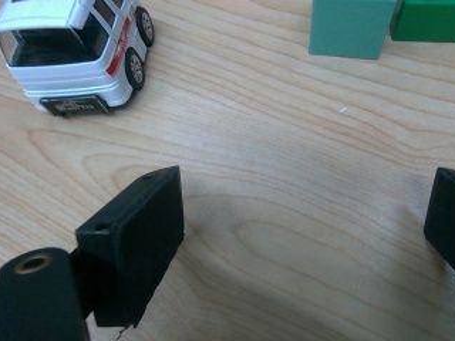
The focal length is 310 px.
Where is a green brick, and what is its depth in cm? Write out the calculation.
Pixel: (350, 22)
Edge pixels: (312, 25), (387, 30)
Apparent span = sqrt((387 - 312)^2 + (30 - 25)^2) = 75 px
Actual span ≈ 3.1 cm
Depth = focal length * actual span / apparent span = 310 * 3.1 / 75 = 12.8 cm
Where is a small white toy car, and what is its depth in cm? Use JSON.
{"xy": [74, 41], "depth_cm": 10.5}
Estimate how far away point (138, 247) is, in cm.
6.5
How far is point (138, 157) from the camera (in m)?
0.119
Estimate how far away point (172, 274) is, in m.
0.097
